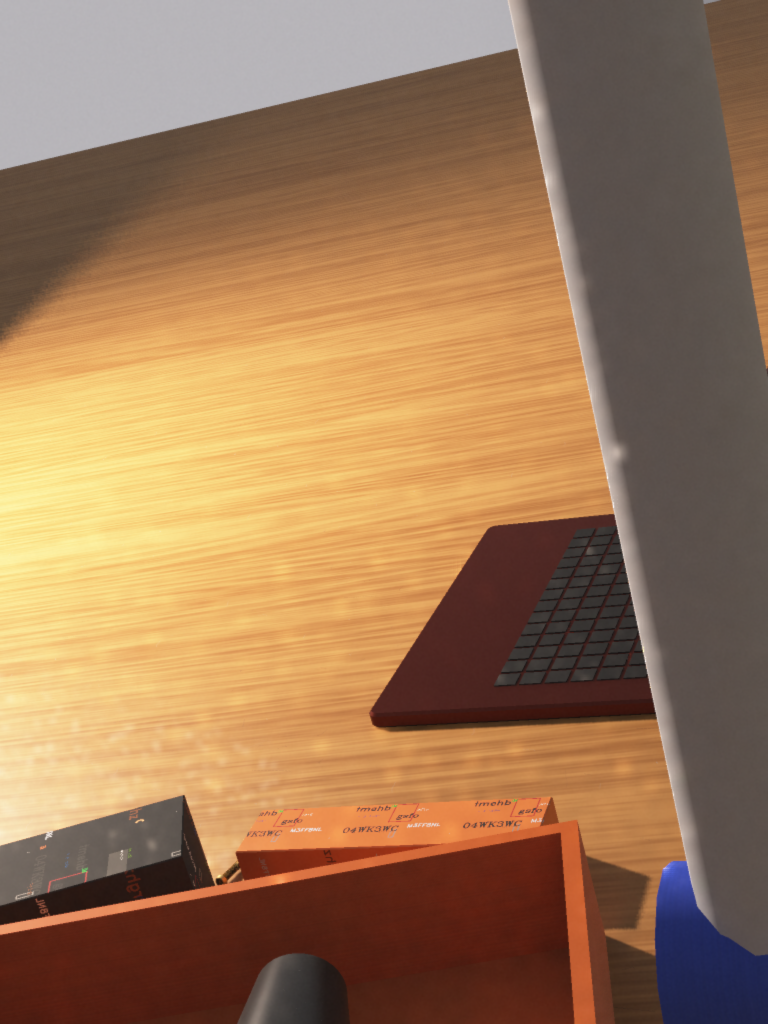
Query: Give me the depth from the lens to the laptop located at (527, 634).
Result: Somewhere near 123.3 cm.
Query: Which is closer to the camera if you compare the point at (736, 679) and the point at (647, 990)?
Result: The point at (736, 679) is in front.
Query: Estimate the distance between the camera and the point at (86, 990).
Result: Its depth is about 92.0 cm.
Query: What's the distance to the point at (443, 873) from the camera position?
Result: About 87.7 cm.
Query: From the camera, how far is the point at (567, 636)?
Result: The point at (567, 636) sits about 121.3 cm away.
